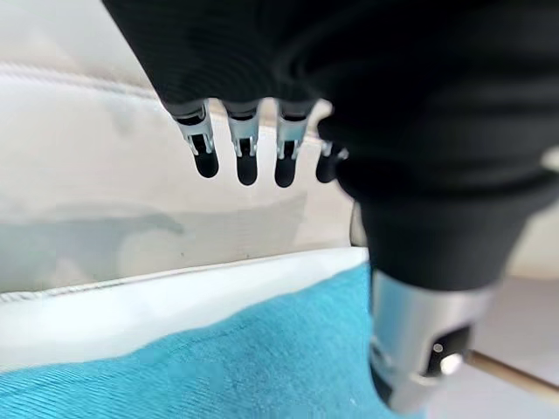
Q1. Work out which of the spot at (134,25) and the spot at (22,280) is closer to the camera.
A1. The spot at (134,25) is nearer the lens.

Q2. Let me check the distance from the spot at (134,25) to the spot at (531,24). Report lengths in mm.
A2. 78 millimetres or so.

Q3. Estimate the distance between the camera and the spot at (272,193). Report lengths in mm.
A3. 385 millimetres.

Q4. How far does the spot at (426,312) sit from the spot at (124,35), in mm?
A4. Straight line: 102 millimetres.

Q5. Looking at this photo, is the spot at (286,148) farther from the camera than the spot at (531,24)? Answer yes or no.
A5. Yes.

